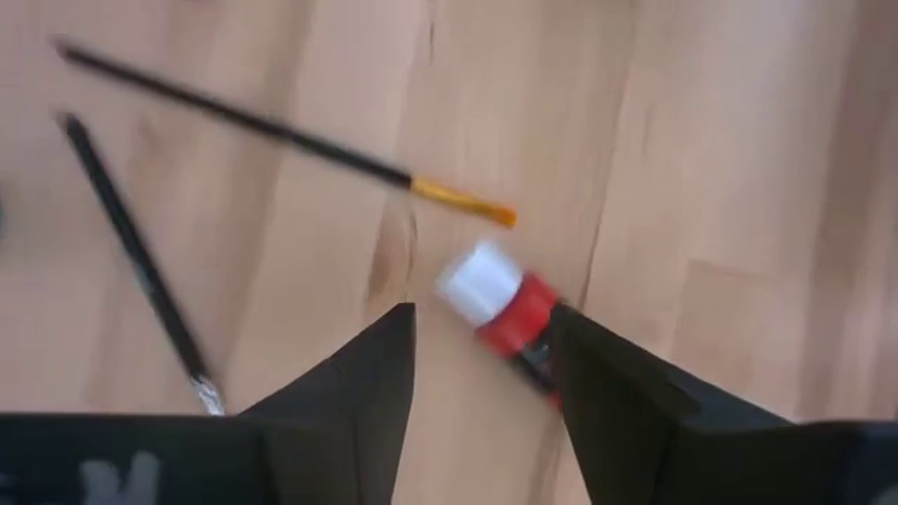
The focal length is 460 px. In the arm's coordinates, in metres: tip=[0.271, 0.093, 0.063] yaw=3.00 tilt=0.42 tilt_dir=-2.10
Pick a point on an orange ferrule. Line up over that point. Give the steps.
Orange ferrule: at (463, 199)
Spot straight below the gripper: (440, 307)
Offset right in the image ~ 0.008 m
Offset up in the image ~ 0.044 m
Image right, in the arm's axes = (cos(yaw), sin(yaw)) = (cos(3.00), sin(3.00)) = (-0.990, 0.141)
Image up, in the arm's axes = (-sin(yaw), cos(yaw)) = (-0.141, -0.990)
Move = offset right * image right + offset up * image up = 0.008 * (-0.990, 0.141) + 0.044 * (-0.141, -0.990) = (-0.014, -0.042) m
Goal = tip + move = (0.271, 0.093) + (-0.014, -0.042) = (0.257, 0.051) m
Length of the move = sqrt((-0.014)**2 + (-0.042)**2) = 0.044 m
Already lined up (within 0.02 m)? 0.044 >= 0.02, so no
